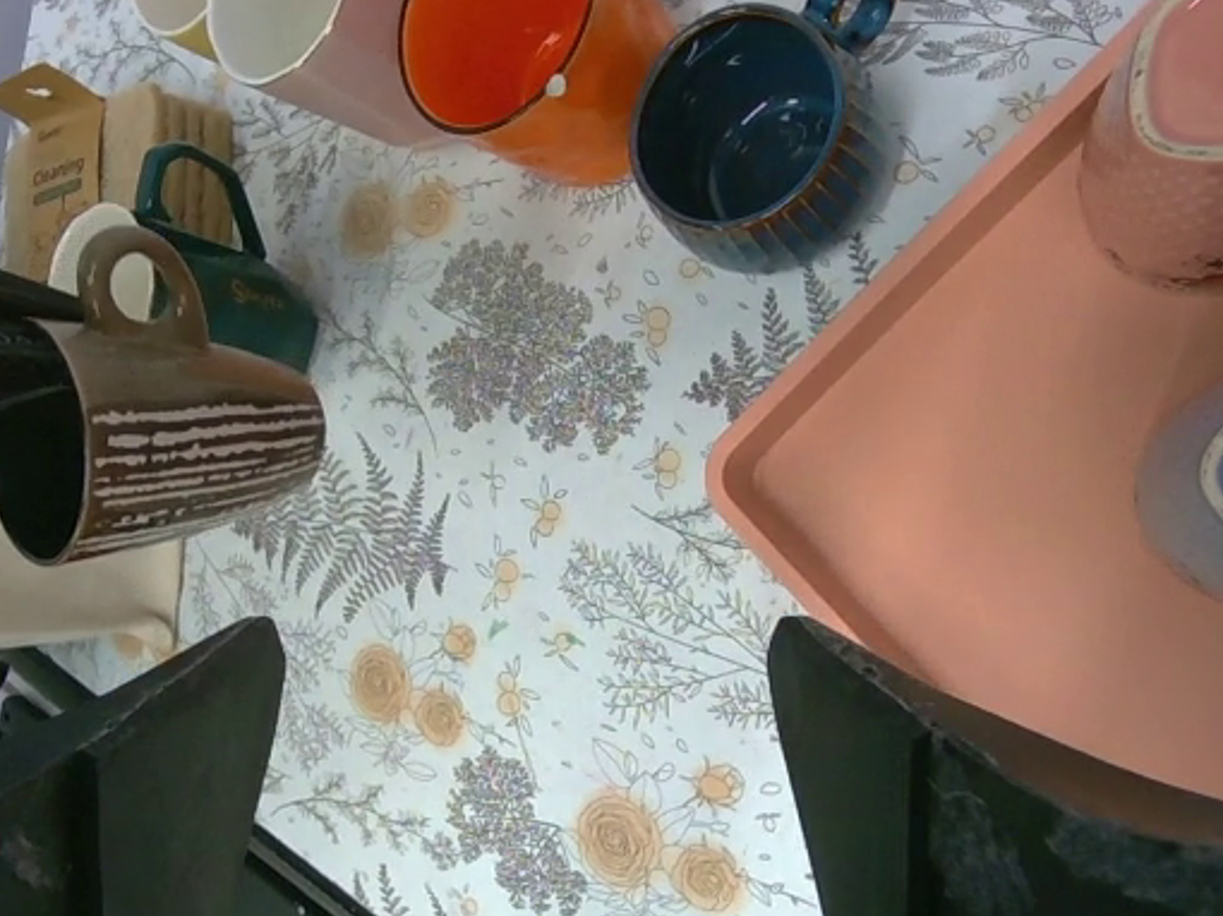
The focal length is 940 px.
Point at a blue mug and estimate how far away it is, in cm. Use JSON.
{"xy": [756, 137], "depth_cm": 36.6}
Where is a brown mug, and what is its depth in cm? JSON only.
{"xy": [171, 437], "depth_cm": 25.3}
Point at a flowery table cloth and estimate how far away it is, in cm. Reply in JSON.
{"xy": [528, 756], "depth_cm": 42.9}
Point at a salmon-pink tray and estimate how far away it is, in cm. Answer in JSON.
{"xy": [934, 473], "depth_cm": 32.1}
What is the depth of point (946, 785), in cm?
8.6
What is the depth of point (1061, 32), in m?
0.313
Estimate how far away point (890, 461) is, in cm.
32.8
